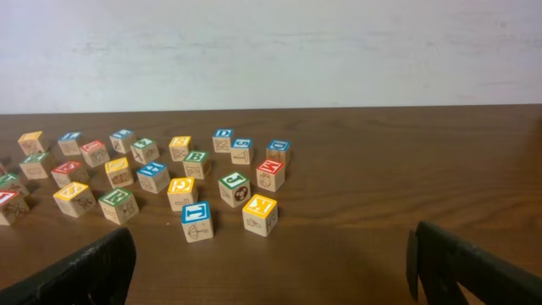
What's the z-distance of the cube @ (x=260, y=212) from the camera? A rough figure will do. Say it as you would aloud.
Thirty centimetres
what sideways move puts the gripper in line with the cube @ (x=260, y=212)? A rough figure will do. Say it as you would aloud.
Left one centimetre
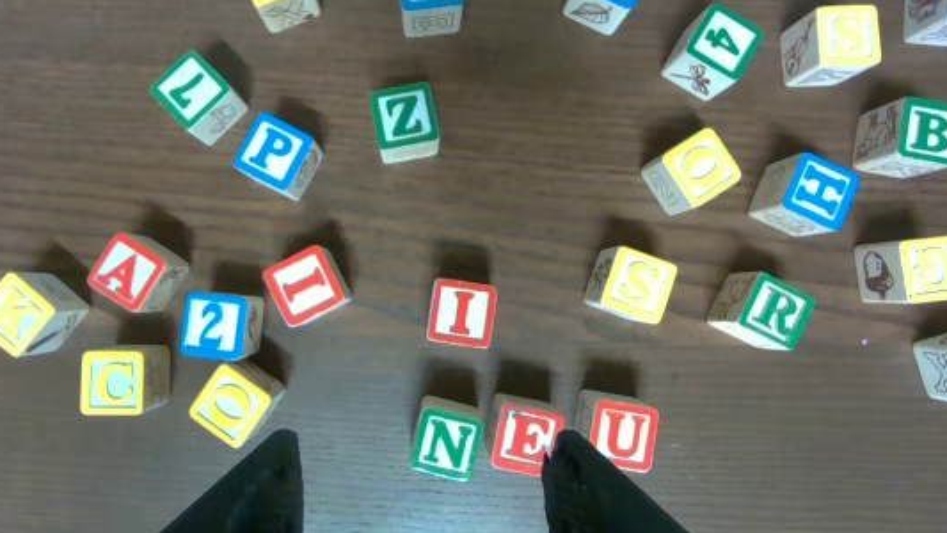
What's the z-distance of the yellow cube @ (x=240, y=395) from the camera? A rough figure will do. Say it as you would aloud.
Twenty-seven centimetres
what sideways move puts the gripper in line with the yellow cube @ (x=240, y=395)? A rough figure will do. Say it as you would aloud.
Left eight centimetres
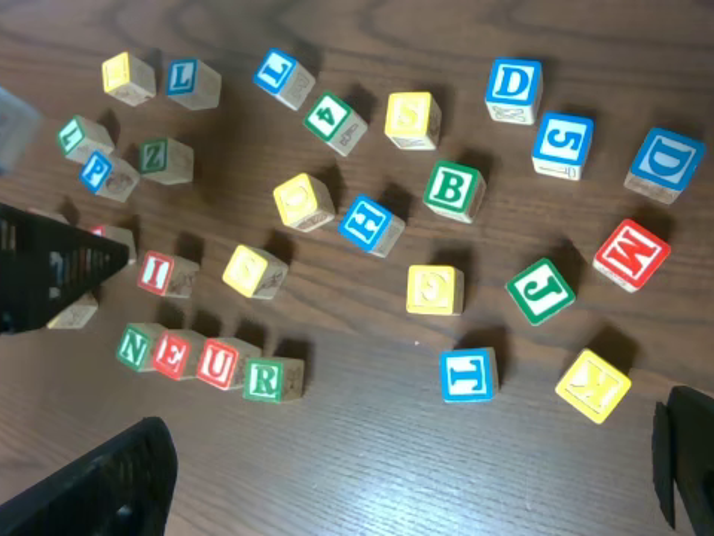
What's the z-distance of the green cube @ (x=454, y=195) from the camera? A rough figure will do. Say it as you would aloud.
Thirty-one centimetres
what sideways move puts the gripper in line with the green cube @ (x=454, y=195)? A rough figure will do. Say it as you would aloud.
Right three centimetres
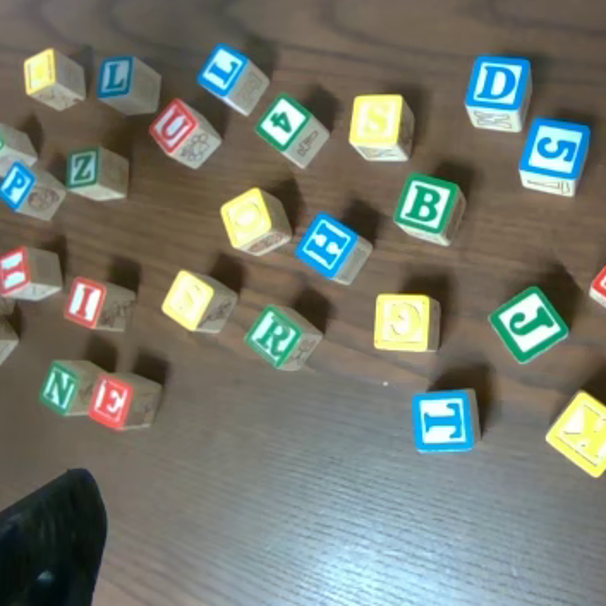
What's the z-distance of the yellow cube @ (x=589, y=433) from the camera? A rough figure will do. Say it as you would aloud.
Twenty-seven centimetres
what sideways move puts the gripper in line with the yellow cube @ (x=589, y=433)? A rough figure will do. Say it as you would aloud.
Right eleven centimetres
